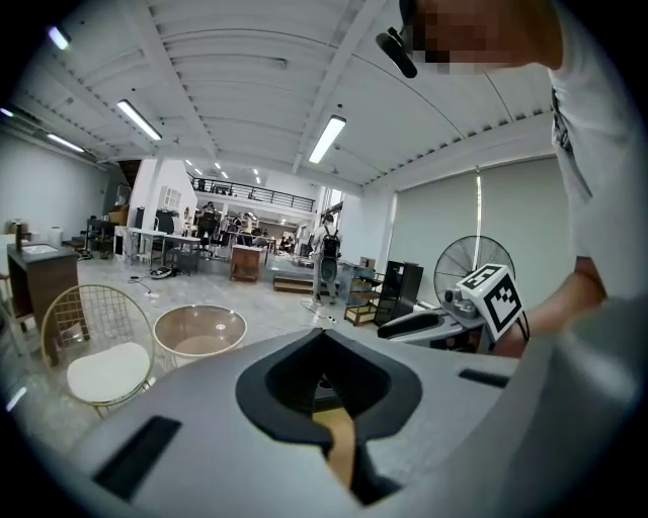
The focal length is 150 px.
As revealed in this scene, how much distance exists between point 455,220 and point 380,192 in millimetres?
1833

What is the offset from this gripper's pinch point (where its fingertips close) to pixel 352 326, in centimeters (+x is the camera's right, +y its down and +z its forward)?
(47.3, 104.1, 201.8)

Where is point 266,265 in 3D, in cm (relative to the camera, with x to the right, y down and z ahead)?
(-143.7, 32.5, 393.4)

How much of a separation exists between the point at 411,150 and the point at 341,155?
50.04 inches

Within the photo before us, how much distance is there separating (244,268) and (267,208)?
10.274 feet

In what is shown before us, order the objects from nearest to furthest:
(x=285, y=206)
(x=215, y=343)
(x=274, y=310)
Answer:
1. (x=215, y=343)
2. (x=274, y=310)
3. (x=285, y=206)

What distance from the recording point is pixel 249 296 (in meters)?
2.443

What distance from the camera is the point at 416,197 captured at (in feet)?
8.278

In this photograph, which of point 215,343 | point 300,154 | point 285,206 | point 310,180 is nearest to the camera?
point 215,343

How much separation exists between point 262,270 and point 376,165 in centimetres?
344.8

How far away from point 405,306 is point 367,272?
3.671 ft

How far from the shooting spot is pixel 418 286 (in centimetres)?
204.0

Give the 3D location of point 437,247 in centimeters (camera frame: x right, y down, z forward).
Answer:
(184.1, -9.5, 205.2)

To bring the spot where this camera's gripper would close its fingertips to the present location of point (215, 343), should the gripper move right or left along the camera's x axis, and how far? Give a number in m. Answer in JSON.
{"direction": "left", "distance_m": 0.828}

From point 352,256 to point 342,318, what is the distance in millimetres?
2039

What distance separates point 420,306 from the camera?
7.163 ft

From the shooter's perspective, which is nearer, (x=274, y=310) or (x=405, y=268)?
(x=405, y=268)

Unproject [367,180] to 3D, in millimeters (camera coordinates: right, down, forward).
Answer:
(1159, -1826, 3517)

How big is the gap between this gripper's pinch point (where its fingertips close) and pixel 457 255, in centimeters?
160.5

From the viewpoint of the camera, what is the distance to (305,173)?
132.81 inches

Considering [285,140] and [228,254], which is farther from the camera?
[228,254]

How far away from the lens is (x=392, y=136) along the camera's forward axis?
1.816 m

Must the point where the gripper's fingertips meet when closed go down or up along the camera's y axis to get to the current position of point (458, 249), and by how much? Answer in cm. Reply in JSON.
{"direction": "up", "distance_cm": 9.0}

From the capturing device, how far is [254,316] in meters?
1.865

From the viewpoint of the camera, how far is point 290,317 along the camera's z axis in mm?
2062

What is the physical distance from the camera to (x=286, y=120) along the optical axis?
1.865m

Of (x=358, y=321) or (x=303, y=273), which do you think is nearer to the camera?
(x=358, y=321)
